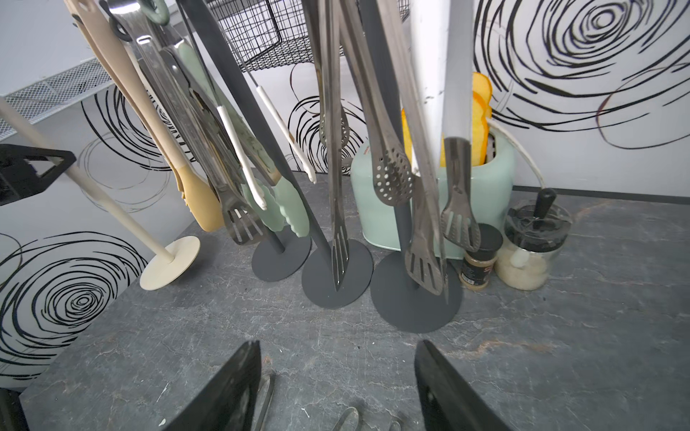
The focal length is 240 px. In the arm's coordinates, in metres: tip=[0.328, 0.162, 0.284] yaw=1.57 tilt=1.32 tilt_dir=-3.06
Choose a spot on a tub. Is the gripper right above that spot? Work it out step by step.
Tub: at (496, 179)
Where the gripper would land: below the picture
Error right in the picture ≈ 0.162 m
Error up in the picture ≈ 0.208 m
Picture right, in the arm's axes = (cos(yaw), sin(yaw)) = (cos(1.57), sin(1.57)) = (0.001, 1.000)
Picture up, in the arm's axes = (-sin(yaw), cos(yaw)) = (-1.000, 0.001)
Move = error right × picture right + error up × picture up = 0.162 × (0.001, 1.000) + 0.208 × (-1.000, 0.001) = (-0.208, 0.162) m
Target = tip + move = (0.328, 0.162) + (-0.208, 0.162) = (0.120, 0.324) m
Length of the move = √((-0.208)² + 0.162²) = 0.264 m
Lined up (within 0.02 m)? 0.264 ≥ 0.02, so no
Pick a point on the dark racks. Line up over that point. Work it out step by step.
Dark racks: at (414, 302)
Where the gripper would land: below the picture
Error right in the picture ≈ 0.040 m
Error up in the picture ≈ 0.158 m
Picture right, in the arm's axes = (cos(yaw), sin(yaw)) = (cos(1.57), sin(1.57)) = (0.001, 1.000)
Picture up, in the arm's axes = (-sin(yaw), cos(yaw)) = (-1.000, 0.001)
Move = error right × picture right + error up × picture up = 0.040 × (0.001, 1.000) + 0.158 × (-1.000, 0.001) = (-0.158, 0.040) m
Target = tip + move = (0.328, 0.162) + (-0.158, 0.040) = (0.170, 0.202) m
Length of the move = √((-0.158)² + 0.040²) = 0.163 m
Lined up before the move (within 0.02 m)? 0.163 ≥ 0.02, so no
